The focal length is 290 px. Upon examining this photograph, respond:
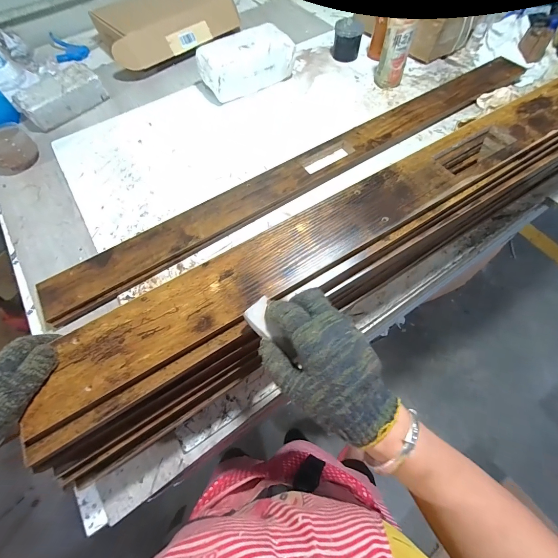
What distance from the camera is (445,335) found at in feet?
4.485

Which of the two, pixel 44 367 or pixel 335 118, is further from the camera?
pixel 335 118

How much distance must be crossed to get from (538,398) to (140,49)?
1.983 m

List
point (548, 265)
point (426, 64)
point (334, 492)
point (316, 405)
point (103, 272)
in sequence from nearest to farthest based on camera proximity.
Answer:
point (316, 405) → point (334, 492) → point (103, 272) → point (426, 64) → point (548, 265)

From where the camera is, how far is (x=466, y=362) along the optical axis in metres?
1.309

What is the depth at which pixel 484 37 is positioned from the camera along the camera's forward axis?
911 mm

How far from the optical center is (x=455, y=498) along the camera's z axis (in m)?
0.232

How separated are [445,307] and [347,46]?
1.188 m

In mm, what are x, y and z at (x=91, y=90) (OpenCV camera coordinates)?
(-509, -513, 776)

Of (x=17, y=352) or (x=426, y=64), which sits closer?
(x=17, y=352)

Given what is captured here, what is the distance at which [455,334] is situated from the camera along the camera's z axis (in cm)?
136.5

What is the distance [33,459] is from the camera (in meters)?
0.271

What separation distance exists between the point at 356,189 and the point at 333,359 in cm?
25.3

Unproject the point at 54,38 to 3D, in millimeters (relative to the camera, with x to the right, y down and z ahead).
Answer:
(-762, -813, 966)

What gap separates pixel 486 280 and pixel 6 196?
6.169 feet

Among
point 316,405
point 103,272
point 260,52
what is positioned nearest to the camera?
point 316,405

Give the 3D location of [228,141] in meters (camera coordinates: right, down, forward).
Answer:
(-0.127, -0.347, 0.721)

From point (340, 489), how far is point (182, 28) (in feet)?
3.928

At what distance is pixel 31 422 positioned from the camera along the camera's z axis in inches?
10.86

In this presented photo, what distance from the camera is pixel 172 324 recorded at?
0.312m

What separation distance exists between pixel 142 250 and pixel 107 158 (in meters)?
0.329

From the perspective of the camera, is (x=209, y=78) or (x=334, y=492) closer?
(x=334, y=492)

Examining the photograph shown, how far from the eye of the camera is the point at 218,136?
0.735 m
